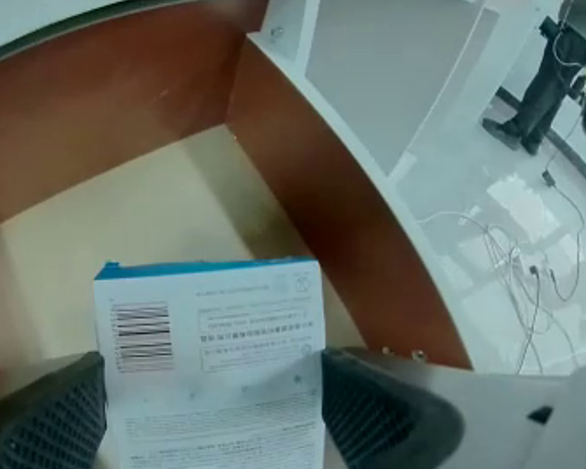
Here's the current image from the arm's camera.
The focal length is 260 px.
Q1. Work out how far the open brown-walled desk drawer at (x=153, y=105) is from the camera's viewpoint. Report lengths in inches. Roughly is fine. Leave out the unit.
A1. 6

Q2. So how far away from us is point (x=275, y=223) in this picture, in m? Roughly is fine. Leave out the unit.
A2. 0.23

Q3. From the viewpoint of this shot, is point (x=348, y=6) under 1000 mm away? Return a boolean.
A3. true

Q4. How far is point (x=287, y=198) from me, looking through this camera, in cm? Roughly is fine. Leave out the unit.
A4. 22

